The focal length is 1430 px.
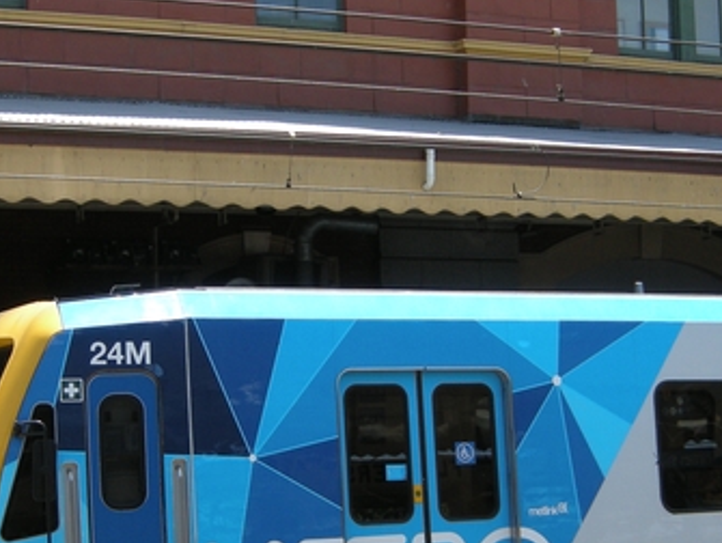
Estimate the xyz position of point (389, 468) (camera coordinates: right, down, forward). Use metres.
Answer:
(0.17, 1.18, 8.49)

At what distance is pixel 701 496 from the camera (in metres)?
9.25

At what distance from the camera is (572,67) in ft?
49.9

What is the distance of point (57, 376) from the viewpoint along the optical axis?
7.95 meters

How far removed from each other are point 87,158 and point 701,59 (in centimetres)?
776

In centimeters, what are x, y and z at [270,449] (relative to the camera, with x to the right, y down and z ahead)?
(-52, 102, 819)

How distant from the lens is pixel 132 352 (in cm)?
806

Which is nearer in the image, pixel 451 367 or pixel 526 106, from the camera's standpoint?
pixel 451 367

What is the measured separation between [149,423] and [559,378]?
2597 mm

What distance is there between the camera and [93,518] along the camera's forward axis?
7.84m

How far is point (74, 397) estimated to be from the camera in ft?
26.1

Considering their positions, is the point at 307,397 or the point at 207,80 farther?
the point at 207,80

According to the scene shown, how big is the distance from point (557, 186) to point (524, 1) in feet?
10.5

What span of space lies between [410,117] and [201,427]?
716cm

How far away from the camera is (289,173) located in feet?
38.9

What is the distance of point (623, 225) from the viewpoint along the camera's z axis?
1572 centimetres

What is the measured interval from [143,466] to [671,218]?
6.63 metres

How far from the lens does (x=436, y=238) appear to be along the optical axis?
48.7 feet

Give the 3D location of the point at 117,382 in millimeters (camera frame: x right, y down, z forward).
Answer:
(-1361, 624, 8027)

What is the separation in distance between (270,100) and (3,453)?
6957mm

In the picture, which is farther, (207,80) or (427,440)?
(207,80)
